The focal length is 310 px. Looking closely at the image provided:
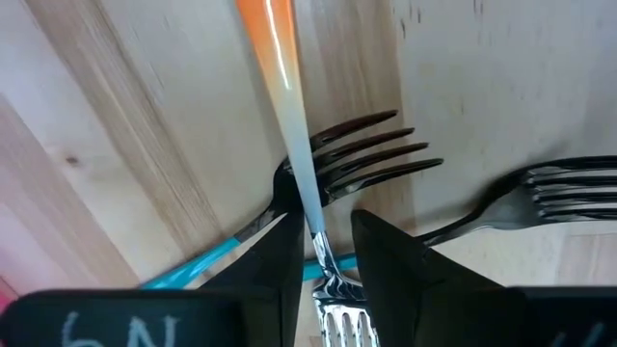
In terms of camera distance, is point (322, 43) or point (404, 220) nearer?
point (322, 43)

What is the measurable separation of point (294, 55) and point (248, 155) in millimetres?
36

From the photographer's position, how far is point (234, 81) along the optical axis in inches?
3.43

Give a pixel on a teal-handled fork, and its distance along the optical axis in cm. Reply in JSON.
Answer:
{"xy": [286, 189], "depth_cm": 10.1}

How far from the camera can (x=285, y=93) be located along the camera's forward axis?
0.269ft

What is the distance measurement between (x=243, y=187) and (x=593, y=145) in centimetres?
10.0

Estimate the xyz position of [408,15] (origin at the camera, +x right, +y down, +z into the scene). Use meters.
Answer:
(0.023, -0.036, 0.072)

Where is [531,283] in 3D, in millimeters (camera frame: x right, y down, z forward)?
(78, 39, 108)

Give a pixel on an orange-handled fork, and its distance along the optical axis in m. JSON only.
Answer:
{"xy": [280, 58], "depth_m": 0.078}

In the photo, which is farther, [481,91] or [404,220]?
[404,220]

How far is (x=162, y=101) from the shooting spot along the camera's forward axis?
0.315 feet

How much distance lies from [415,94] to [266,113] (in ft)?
0.133

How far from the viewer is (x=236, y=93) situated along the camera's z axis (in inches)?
3.50

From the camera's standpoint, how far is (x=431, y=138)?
86 mm

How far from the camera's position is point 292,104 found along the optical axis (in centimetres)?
8.4

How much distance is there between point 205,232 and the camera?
124mm

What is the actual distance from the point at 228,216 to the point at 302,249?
0.130 feet

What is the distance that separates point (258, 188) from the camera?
0.350 feet
